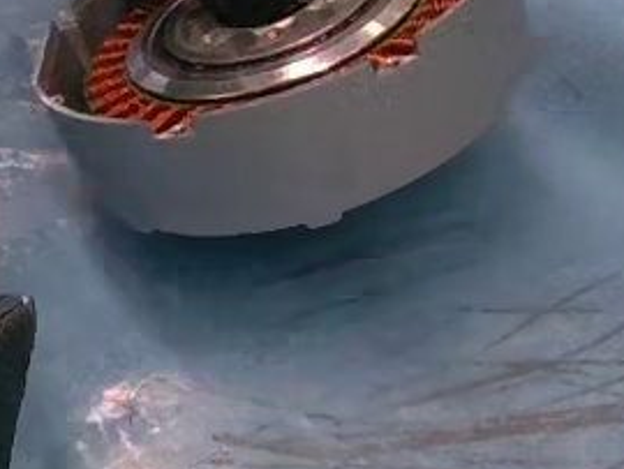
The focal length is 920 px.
The range from the camera to the point at (47, 442) is 16 centimetres.
In this image, the depth of the point at (262, 38) is roughly 17 centimetres.
The distance between the lens and the point at (294, 220) is 17 centimetres.
The point at (491, 310) sits 18 centimetres from the camera.
Measured from the camera, the point at (192, 218) is 17 centimetres away.
From where the picture was taken, the point at (463, 456) is about 16 centimetres away.
